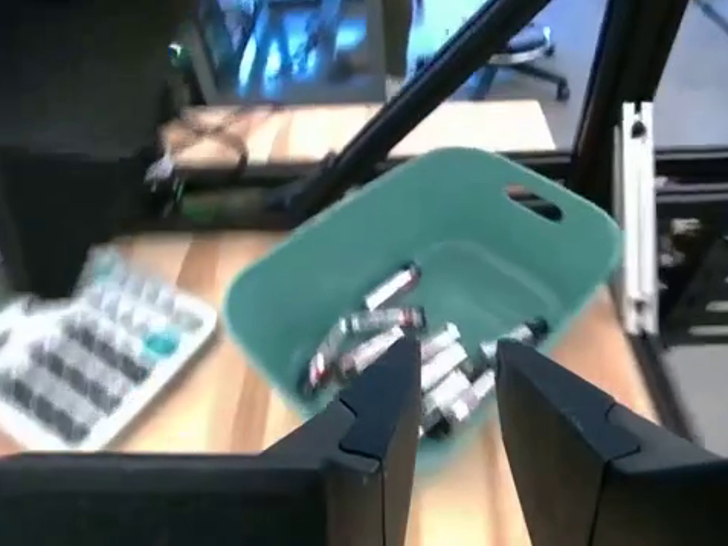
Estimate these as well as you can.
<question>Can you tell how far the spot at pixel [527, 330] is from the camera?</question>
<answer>307 mm</answer>
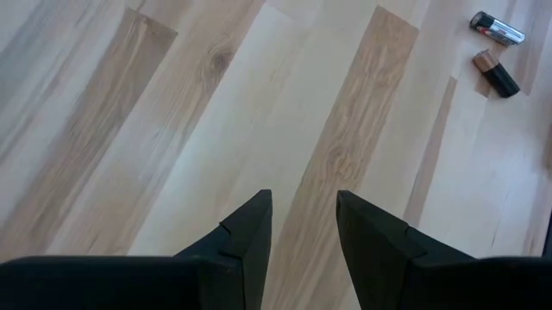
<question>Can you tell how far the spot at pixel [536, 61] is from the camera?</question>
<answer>280 mm</answer>
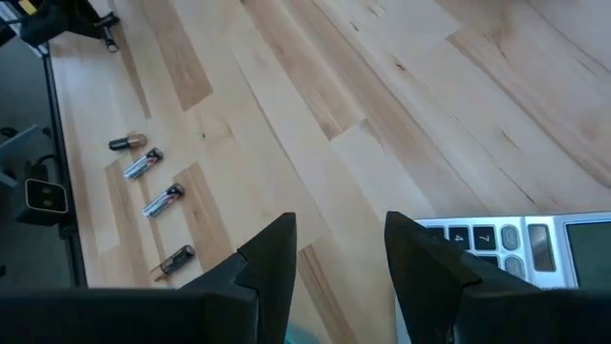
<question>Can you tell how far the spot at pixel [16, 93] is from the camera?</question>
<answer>516 mm</answer>
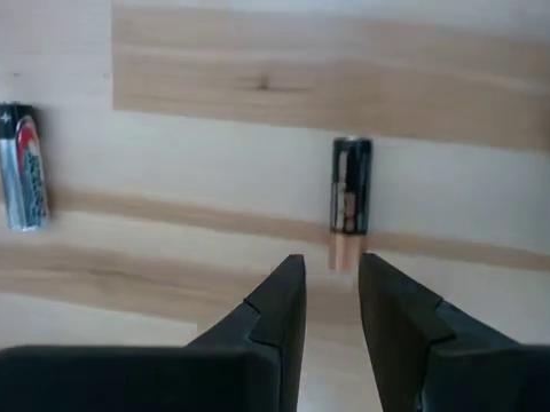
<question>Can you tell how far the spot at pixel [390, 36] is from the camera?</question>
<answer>127 mm</answer>
